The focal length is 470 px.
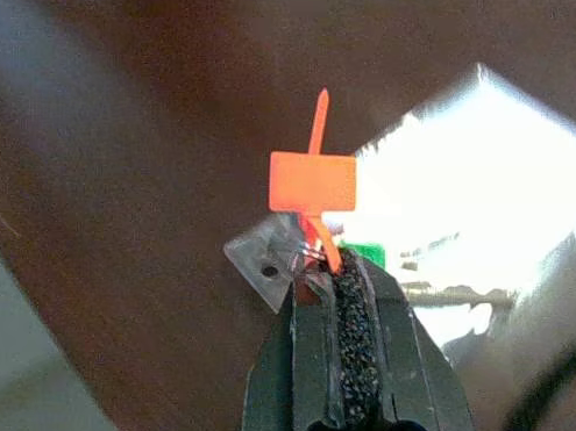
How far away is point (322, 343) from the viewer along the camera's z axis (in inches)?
2.97

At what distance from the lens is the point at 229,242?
0.154 metres

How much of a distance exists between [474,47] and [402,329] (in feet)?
0.491

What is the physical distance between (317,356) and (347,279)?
0.021m

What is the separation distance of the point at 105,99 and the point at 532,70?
170mm

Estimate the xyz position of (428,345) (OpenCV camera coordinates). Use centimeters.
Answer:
(2.3, 2.1, 7.7)

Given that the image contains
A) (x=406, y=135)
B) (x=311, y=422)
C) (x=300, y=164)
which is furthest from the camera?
(x=406, y=135)

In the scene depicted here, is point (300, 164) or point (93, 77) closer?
point (300, 164)

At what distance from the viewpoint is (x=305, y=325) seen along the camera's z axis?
7.9 centimetres

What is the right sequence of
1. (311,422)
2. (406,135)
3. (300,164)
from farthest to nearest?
(406,135) > (300,164) > (311,422)

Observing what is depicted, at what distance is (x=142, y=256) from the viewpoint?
6.19 inches

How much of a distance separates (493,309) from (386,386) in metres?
0.075

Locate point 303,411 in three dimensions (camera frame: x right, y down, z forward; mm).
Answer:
(2, 27, 65)

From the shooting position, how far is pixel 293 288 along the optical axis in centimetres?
9.0

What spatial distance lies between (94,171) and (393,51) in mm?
127

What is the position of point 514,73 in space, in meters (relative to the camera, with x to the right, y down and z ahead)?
(0.086, -0.054, 0.178)

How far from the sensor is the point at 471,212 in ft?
0.483

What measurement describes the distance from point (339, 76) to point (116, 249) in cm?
10.7

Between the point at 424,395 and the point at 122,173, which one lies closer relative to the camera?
the point at 424,395

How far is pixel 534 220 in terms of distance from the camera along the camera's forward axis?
0.472 feet

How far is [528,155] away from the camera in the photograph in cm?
15.7

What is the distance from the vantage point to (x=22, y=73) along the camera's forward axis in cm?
21.8

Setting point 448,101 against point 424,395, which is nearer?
point 424,395
